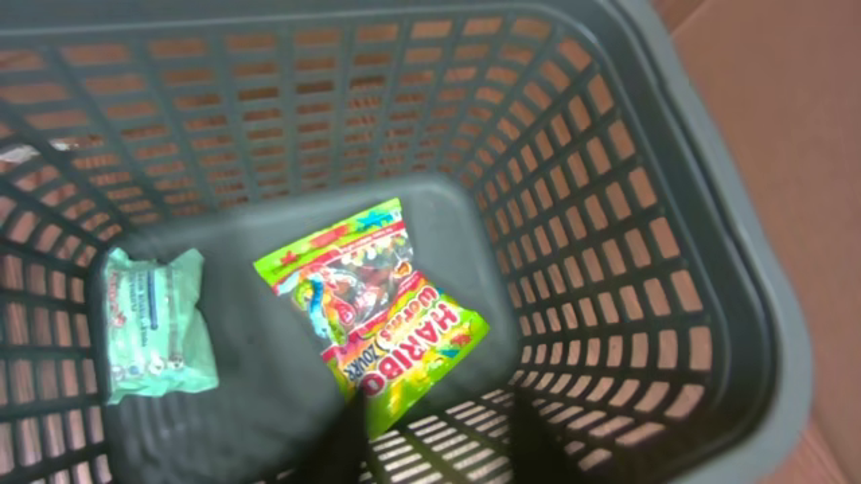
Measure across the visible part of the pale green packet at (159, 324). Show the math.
Physical span ≈ 10.2 cm
Endpoints: (157, 262), (163, 393)
Span in pixels = √((163 - 157)² + (393 - 262)²) = 131 px
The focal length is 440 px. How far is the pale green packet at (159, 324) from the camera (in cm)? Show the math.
Distance = focal length · physical span / span in pixels = 440 · 10.2 / 131 = 34.3 cm
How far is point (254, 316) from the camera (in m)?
0.389
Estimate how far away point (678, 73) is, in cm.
25.7
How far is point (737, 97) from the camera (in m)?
0.543
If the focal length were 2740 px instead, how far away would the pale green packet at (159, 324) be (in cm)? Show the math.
Distance = focal length · physical span / span in pixels = 2740 · 10.2 / 131 = 213.3 cm
